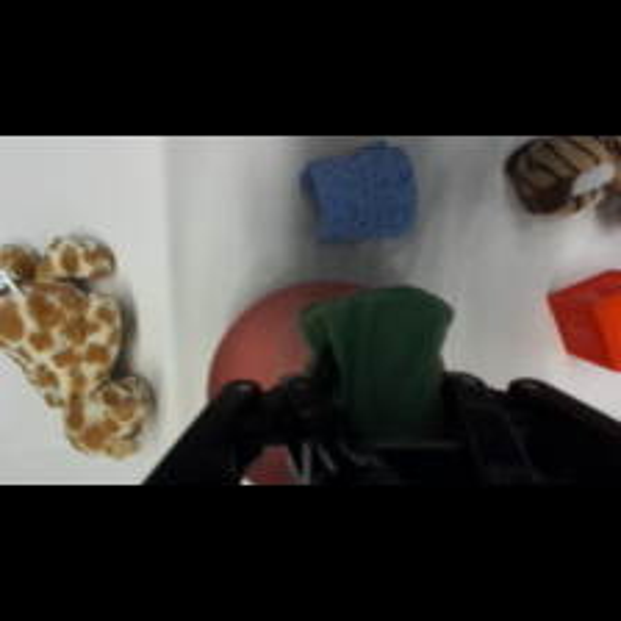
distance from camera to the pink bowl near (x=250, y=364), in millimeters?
283 mm.
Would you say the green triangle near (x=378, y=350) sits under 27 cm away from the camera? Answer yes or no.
Yes.
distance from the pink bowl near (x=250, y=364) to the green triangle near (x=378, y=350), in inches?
6.7 in.
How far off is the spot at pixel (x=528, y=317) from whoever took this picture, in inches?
11.3 in.
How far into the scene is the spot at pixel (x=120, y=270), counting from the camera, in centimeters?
29.1 cm.
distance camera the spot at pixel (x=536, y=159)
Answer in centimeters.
23.9 cm.
